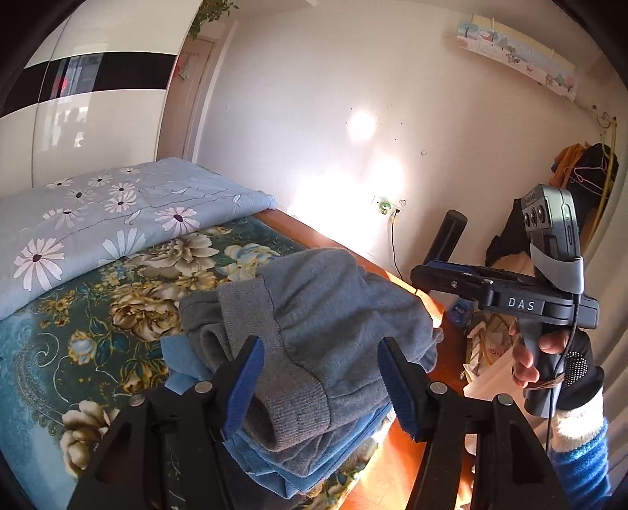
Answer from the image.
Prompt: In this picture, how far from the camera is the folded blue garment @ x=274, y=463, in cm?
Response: About 12.9cm

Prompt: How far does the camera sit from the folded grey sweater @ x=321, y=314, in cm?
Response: About 20.4cm

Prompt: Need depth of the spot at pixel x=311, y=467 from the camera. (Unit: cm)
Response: About 13.5cm

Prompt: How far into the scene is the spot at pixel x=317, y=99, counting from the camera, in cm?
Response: About 172.8cm

